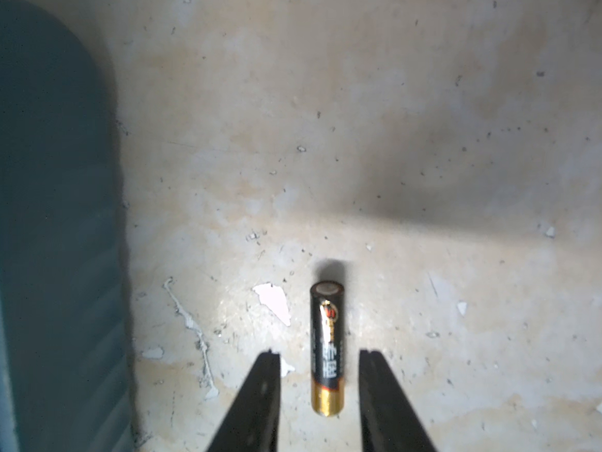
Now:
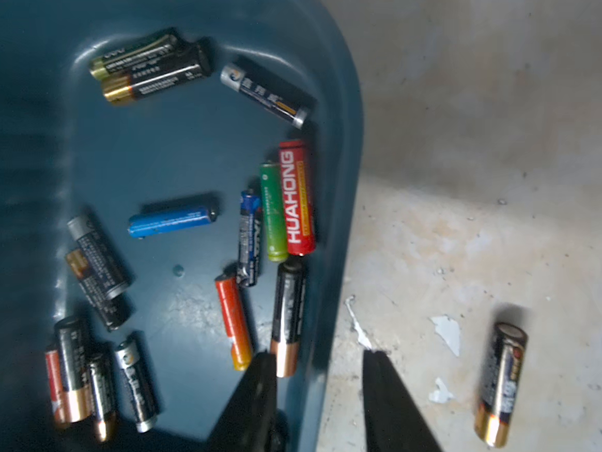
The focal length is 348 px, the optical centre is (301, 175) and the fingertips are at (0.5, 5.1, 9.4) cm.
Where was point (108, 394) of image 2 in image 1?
out of view
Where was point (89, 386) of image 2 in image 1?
out of view
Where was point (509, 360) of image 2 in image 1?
[326, 321]
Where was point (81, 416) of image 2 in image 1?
out of view
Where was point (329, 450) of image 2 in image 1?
[181, 444]
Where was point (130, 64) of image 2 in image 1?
out of view
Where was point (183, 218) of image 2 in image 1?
out of view
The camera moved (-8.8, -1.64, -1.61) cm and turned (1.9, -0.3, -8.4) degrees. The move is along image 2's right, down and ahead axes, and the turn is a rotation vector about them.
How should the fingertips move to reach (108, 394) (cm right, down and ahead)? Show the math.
Match in image 1: out of view, so can't triangulate
Depth ≈ 17.9 cm
Right of the camera ≈ -10.0 cm
Down from the camera ≈ 10.5 cm
Offset = (right, down, depth) − fingertips = (-10.0, 10.5, 17.9) − (0.5, 5.1, 9.4) = (-10.5, 5.4, 8.5) cm
Between the fingers? no
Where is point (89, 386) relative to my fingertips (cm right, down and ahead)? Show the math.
Match in image 1: out of view, so can't triangulate
Depth ≈ 17.8 cm
Right of the camera ≈ -10.9 cm
Down from the camera ≈ 10.1 cm
Offset = (right, down, depth) − fingertips = (-10.9, 10.1, 17.8) − (0.5, 5.1, 9.4) = (-11.4, 5.0, 8.4) cm
Between the fingers? no
